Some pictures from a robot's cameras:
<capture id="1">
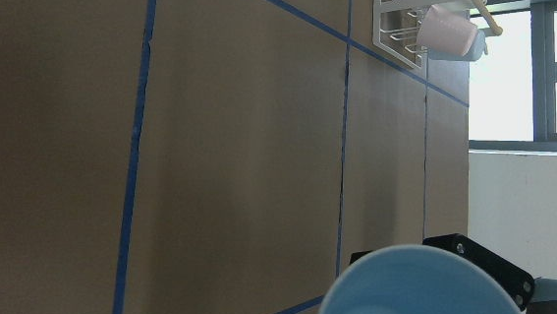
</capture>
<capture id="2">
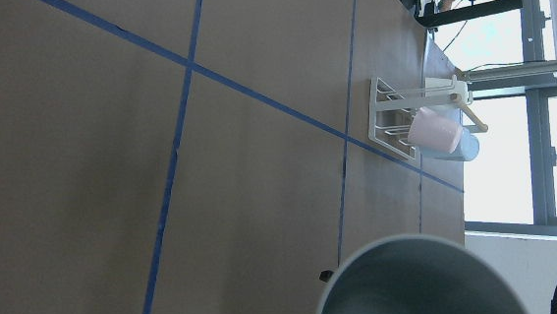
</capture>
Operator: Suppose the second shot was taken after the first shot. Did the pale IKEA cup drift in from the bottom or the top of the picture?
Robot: the top
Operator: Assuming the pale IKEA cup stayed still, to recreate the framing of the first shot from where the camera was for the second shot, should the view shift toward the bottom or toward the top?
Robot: toward the bottom
